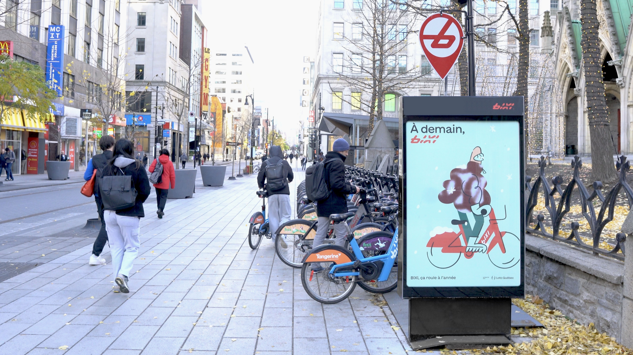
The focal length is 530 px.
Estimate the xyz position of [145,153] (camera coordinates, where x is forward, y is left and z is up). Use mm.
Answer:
(58281, 18612, 2599)

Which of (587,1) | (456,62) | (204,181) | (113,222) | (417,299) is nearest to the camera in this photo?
(417,299)

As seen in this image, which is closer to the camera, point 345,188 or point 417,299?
point 417,299

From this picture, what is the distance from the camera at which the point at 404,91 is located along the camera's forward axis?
57.7m

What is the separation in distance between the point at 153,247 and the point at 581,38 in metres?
8.93

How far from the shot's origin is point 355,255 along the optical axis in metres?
5.96

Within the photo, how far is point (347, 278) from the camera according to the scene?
581 cm

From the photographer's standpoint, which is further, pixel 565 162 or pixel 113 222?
pixel 565 162

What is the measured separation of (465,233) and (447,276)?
402 mm

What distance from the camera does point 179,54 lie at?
233ft

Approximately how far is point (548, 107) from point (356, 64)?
1743cm

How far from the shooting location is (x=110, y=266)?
295 inches

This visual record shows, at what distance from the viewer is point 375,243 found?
6.21 meters

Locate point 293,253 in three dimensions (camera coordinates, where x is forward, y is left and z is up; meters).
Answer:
(7.89, 0.35, -1.12)

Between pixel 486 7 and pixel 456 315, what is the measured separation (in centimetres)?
1496

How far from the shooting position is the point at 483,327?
4637 mm

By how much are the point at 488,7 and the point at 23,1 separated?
15.8m

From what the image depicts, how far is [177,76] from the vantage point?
218 ft

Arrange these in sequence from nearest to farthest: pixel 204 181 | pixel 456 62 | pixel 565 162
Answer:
pixel 456 62 < pixel 565 162 < pixel 204 181

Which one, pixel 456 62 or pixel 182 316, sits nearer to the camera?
pixel 182 316

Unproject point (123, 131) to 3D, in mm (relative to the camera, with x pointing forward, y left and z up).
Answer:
(53094, 19125, 4537)

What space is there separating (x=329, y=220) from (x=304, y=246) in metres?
1.05

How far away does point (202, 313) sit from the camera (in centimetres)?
536
